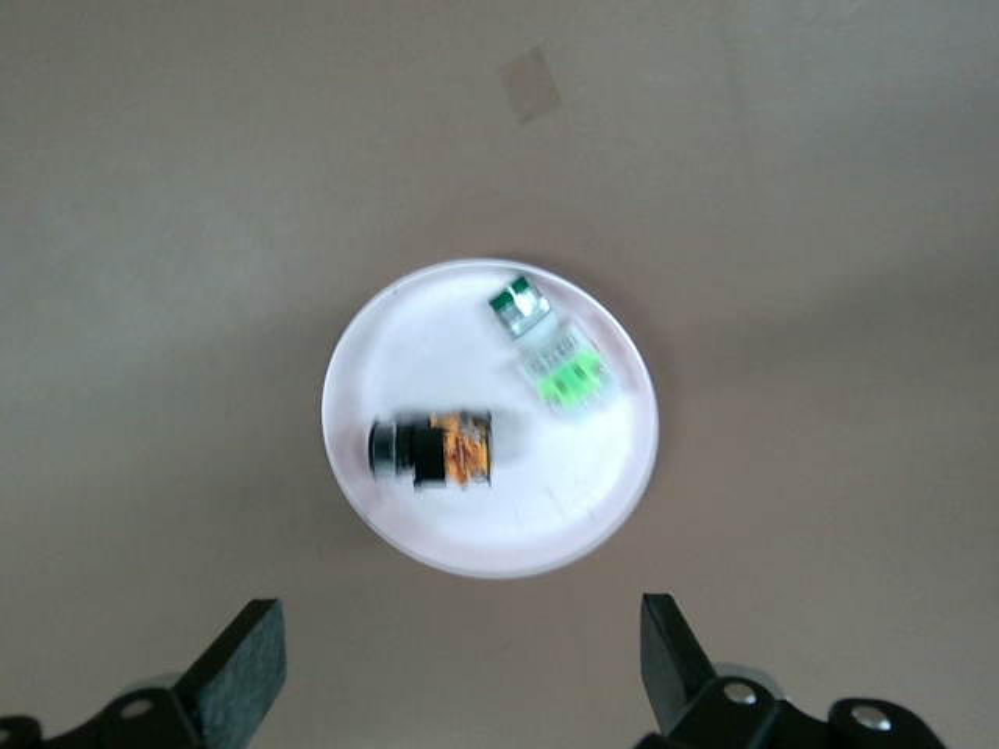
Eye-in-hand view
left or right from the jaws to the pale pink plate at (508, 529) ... right
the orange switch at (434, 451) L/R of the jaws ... left
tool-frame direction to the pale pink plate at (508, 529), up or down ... down
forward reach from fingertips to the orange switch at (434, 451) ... 16.7 centimetres
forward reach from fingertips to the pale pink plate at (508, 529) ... 20.0 centimetres
